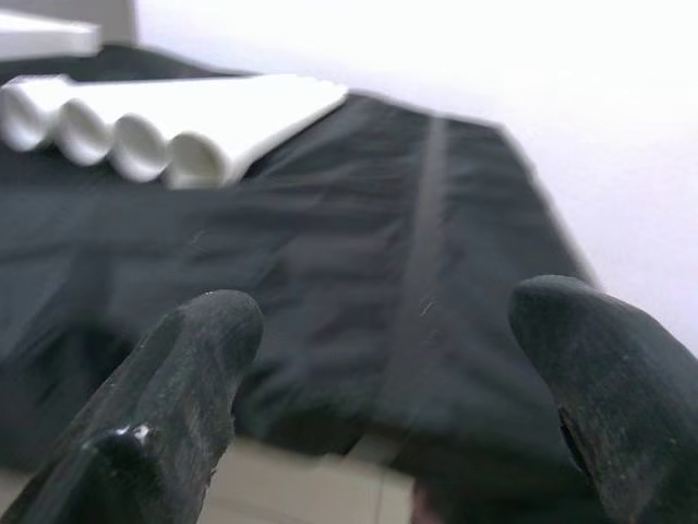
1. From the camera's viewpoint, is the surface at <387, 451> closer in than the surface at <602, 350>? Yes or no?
No
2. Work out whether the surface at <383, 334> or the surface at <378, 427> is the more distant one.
surface at <383, 334>
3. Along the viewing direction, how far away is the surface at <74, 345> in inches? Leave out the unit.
7.0
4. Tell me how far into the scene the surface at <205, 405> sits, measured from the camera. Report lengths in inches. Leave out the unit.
2.8
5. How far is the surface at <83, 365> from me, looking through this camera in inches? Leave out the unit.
6.8
